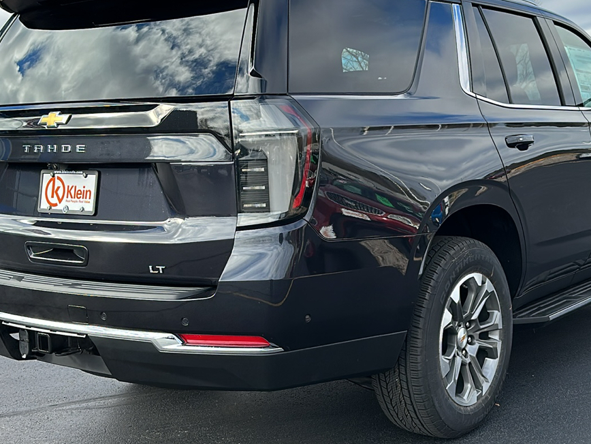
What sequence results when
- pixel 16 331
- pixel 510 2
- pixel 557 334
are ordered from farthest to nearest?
pixel 557 334 > pixel 510 2 > pixel 16 331

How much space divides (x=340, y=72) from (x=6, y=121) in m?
1.39

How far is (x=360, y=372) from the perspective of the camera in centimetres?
297

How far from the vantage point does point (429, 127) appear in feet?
10.5

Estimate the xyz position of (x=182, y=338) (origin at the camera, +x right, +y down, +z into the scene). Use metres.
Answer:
(-0.39, 0.40, 2.79)

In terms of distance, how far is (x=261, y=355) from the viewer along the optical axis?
2.74m

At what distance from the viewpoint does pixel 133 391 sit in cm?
442

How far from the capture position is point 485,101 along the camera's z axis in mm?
3607

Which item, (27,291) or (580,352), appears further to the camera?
(580,352)

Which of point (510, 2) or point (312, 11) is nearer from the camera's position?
point (312, 11)

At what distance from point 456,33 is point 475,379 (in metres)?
1.60

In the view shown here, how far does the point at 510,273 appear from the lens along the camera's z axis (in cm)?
385

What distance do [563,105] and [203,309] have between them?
8.31 ft

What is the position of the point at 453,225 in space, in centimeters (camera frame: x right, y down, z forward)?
(71, 2, 348)

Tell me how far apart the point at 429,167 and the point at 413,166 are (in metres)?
0.10

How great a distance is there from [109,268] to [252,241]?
594mm

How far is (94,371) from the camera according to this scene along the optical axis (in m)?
3.11

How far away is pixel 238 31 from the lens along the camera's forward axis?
286cm

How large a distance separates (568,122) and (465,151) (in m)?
1.13

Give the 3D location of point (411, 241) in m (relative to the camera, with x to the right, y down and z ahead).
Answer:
(0.45, 0.07, 3.04)

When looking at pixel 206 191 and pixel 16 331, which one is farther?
pixel 16 331

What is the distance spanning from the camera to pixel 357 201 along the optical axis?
2.86 m

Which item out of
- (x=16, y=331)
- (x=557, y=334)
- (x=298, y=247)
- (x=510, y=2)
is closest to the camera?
(x=298, y=247)
